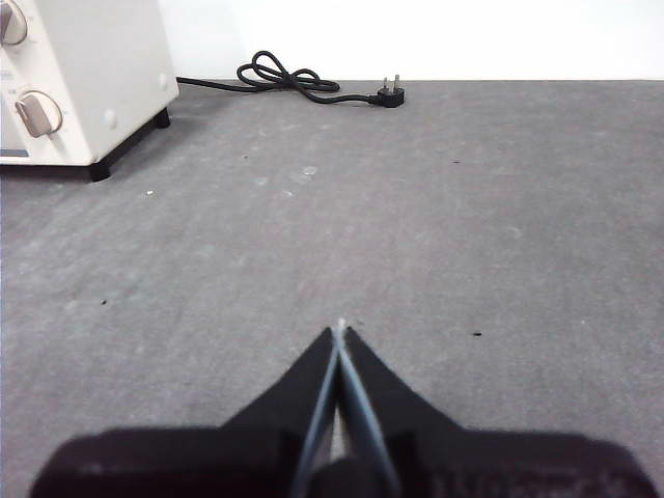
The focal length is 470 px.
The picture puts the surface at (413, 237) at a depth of 15 inches.
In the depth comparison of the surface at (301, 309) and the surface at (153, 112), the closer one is the surface at (301, 309).
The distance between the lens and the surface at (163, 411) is 10 inches.
